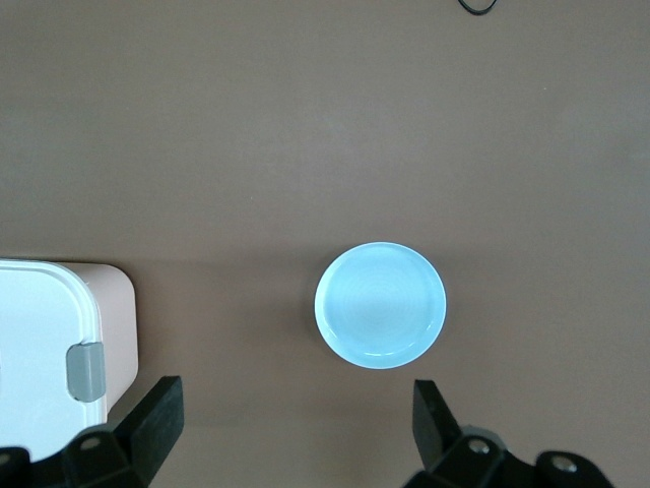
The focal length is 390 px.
Where would you grab the white container at x=68, y=340, its left or right side, to pull it out toward the nearest side edge of the image? Left.
Where would the white container at x=68, y=340 land, bottom or top, once the image is given a quarter-turn clockwise? Top.
